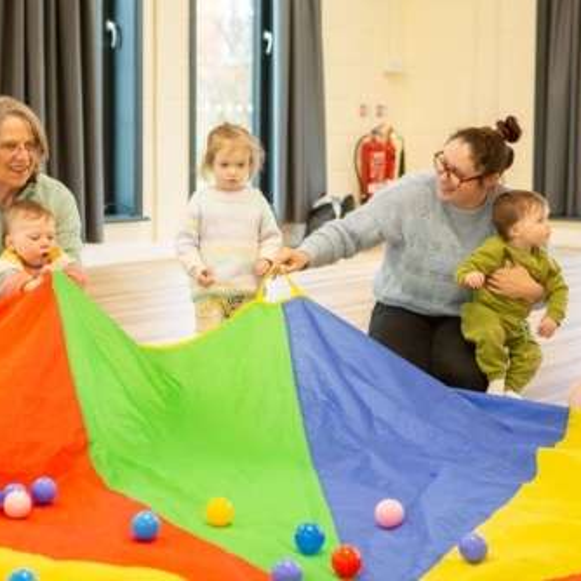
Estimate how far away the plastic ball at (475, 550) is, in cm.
205.3
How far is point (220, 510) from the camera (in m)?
2.238
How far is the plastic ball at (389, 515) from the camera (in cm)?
226.8
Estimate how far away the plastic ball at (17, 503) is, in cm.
225.4
